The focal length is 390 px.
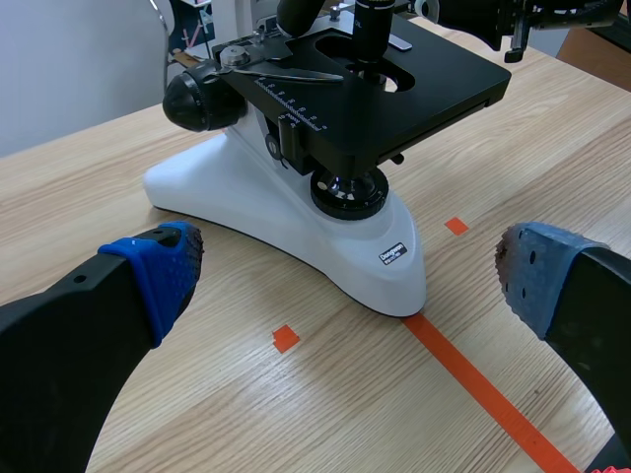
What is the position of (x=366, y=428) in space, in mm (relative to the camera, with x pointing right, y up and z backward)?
(34, -135, -281)

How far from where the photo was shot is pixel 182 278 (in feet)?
0.348

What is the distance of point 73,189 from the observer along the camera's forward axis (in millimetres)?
427

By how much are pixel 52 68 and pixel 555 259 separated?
4.398 feet

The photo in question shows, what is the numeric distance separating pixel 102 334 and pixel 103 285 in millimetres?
10

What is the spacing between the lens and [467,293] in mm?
355

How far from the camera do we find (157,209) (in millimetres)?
412

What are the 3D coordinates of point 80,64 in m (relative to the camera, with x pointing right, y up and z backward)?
(-0.701, 0.527, -1.126)

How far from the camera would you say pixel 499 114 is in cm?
54.1

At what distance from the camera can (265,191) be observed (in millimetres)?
351

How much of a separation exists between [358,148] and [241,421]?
210mm

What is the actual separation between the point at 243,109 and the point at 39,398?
0.963ft

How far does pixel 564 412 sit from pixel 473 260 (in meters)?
0.146

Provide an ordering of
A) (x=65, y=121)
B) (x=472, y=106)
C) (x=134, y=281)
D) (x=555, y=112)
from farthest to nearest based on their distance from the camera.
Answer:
(x=65, y=121) → (x=555, y=112) → (x=472, y=106) → (x=134, y=281)

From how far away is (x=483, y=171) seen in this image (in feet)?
1.516

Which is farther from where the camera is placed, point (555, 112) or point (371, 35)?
point (555, 112)

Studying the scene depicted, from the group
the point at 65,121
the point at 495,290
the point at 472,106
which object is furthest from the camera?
the point at 65,121

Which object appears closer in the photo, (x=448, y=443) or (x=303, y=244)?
(x=448, y=443)

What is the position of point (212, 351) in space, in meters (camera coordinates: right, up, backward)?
(-0.086, -0.087, -0.314)

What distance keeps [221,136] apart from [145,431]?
11.04 inches

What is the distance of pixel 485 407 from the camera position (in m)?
0.292

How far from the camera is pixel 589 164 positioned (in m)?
0.478

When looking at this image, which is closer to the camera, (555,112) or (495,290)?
(495,290)
